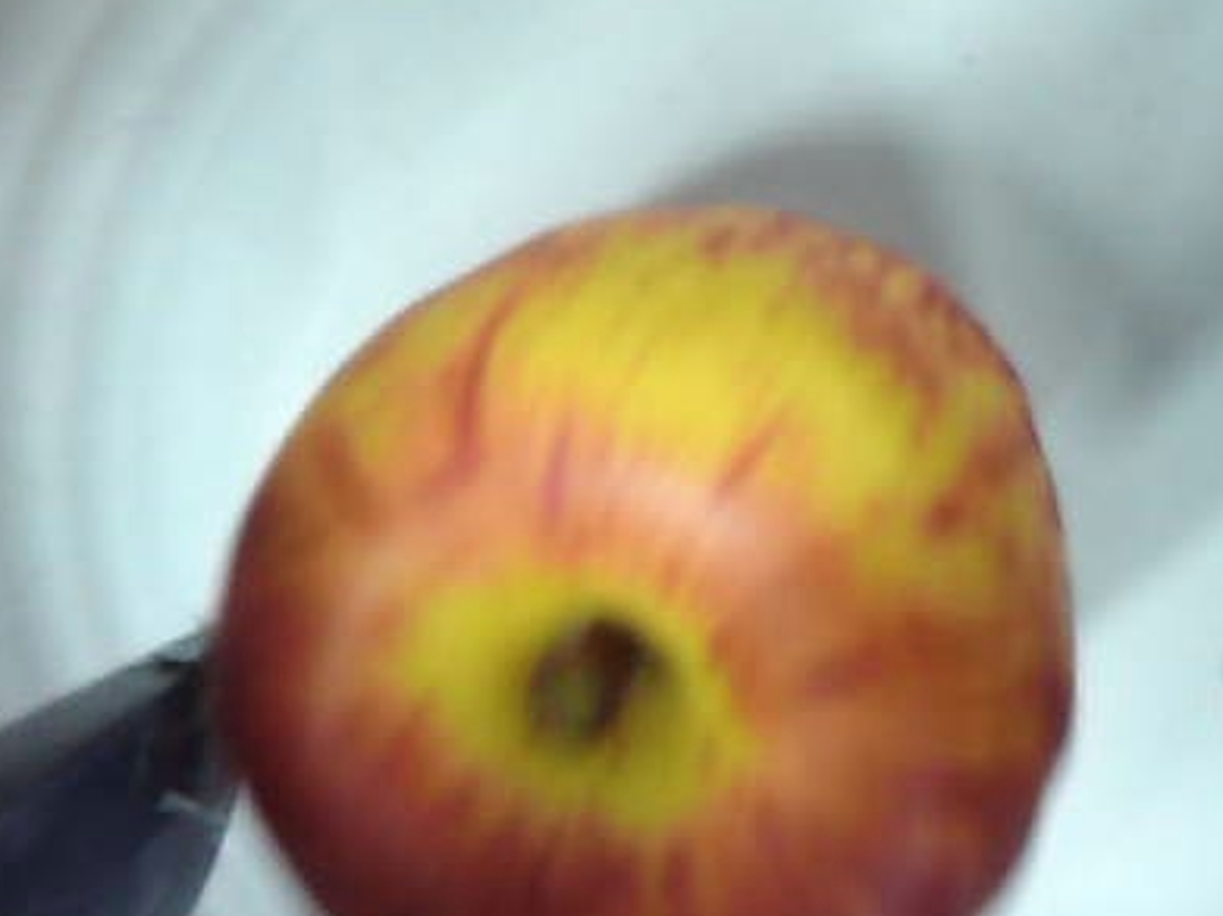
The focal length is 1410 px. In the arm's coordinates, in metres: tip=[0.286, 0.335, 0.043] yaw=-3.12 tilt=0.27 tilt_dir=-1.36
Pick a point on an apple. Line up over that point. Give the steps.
Apple: at (647, 814)
Going straight down, the gripper lands at: (754, 654)
Offset right in the picture ≈ -0.006 m
Offset up in the picture ≈ 0.000 m
Picture right, in the arm's axes = (cos(yaw), sin(yaw)) = (cos(-3.12), sin(-3.12)) = (-1.000, -0.022)
Picture up, in the arm's axes = (-sin(yaw), cos(yaw)) = (0.022, -1.000)
Move = offset right × picture right + offset up × picture up = -0.006 × (-1.000, -0.022) + 0.000 × (0.022, -1.000) = (0.006, 0.000) m
Target = tip + move = (0.286, 0.335) + (0.006, 0.000) = (0.292, 0.335) m
Length of the move = √(0.006² + 0.000²) = 0.006 m
Already lined up (within 0.02 m)? 0.006 < 0.02, so yes
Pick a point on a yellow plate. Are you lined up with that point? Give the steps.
Yellow plate: at (7, 136)
Going straight down, the gripper lands at: (754, 654)
Offset right in the picture ≈ -0.075 m
Offset up in the picture ≈ 0.049 m
Picture right, in the arm's axes = (cos(yaw), sin(yaw)) = (cos(-3.12), sin(-3.12)) = (-1.000, -0.022)
Picture up, in the arm's axes = (-sin(yaw), cos(yaw)) = (0.022, -1.000)
Move = offset right × picture right + offset up × picture up = -0.075 × (-1.000, -0.022) + 0.049 × (0.022, -1.000) = (0.076, -0.047) m
Target = tip + move = (0.286, 0.335) + (0.076, -0.047) = (0.362, 0.288) m
Length of the move = √(0.076² + (-0.047)²) = 0.089 m
Lined up (within 0.02 m)? 0.089 ≥ 0.02, so no
